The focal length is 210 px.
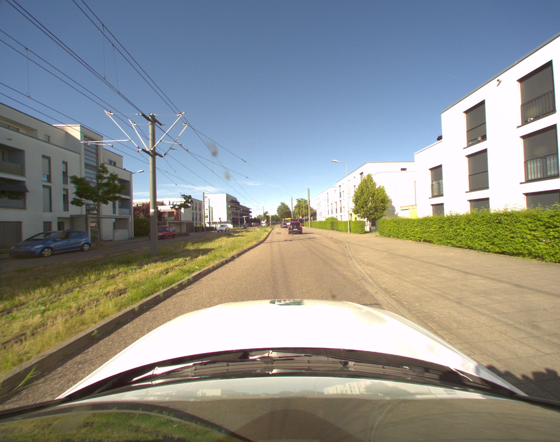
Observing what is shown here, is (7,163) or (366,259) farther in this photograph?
(7,163)

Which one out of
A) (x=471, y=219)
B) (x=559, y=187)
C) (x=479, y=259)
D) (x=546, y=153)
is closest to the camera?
(x=479, y=259)

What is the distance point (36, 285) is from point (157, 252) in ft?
15.9

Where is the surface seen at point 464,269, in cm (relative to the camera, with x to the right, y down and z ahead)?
(473, 129, 549)

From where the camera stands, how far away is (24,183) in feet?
60.1

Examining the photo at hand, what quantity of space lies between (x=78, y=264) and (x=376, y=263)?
11.8 metres

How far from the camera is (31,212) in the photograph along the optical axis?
61.1 ft

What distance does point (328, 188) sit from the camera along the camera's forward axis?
49.0m

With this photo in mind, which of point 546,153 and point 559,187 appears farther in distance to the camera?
point 546,153

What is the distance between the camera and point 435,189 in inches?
659

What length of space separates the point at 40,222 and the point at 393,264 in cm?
2894

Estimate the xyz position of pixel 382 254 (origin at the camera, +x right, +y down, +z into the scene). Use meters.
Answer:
(4.05, 1.39, 8.58)

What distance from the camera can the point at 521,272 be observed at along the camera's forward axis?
4933 mm

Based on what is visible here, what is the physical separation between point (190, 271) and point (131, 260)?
4.44 metres

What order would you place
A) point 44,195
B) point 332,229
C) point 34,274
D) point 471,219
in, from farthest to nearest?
point 332,229 → point 44,195 → point 471,219 → point 34,274

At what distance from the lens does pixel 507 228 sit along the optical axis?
23.2 feet

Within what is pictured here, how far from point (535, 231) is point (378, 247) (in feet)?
17.4

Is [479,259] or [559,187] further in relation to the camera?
[559,187]

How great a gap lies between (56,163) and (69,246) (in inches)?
512

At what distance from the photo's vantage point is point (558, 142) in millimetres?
9125

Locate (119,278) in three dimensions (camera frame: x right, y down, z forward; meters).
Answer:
(-4.77, 1.67, 6.07)

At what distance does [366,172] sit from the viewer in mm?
28428

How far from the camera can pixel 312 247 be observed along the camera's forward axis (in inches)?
494
